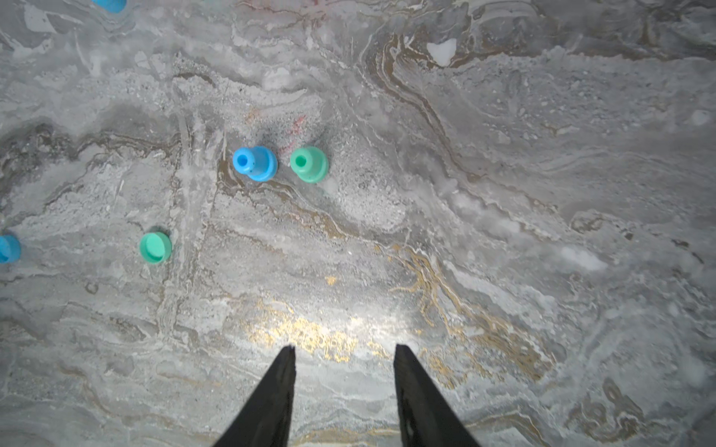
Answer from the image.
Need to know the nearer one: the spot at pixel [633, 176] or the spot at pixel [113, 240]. The spot at pixel [633, 176]
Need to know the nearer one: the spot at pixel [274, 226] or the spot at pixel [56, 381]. The spot at pixel [274, 226]
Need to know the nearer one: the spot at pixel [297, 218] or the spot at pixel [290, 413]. The spot at pixel [290, 413]
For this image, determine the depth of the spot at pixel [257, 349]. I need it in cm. Roughly 22.9 centimetres
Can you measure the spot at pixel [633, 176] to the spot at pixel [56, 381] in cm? Roughly 54.5 centimetres
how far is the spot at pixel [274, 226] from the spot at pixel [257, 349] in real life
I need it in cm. Roughly 10.7 centimetres
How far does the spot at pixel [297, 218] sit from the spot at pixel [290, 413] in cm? Roughly 14.3 centimetres
